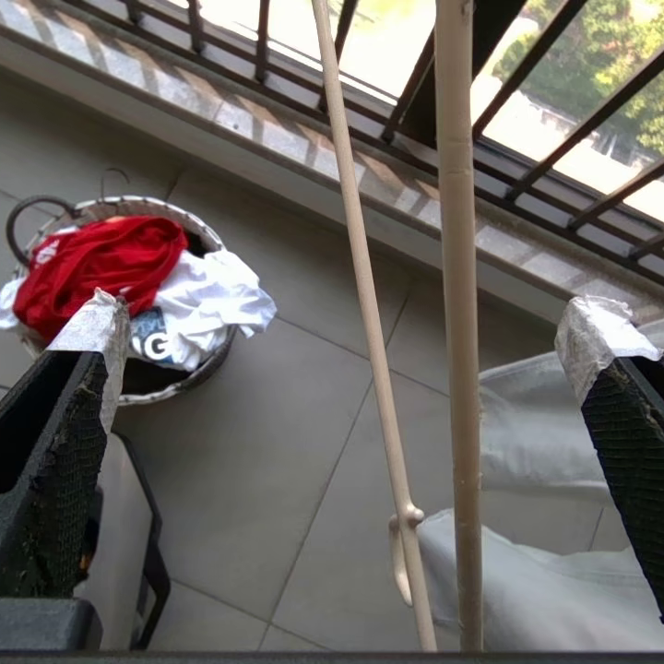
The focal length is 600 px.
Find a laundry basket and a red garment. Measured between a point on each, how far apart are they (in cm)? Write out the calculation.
Laundry basket: at (154, 384), depth: about 101.4 cm
Red garment: at (113, 256), depth: about 95.3 cm
Difference across the image: about 21.3 cm
Depth difference = 101.4 - 95.3 = 6.1 cm
Distance = sqrt(difference across the image^2 + depth difference^2) = sqrt(21.3^2 + 6.1^2) = 22.2 cm
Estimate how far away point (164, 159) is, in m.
1.416
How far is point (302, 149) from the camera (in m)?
1.151
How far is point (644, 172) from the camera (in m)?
0.927
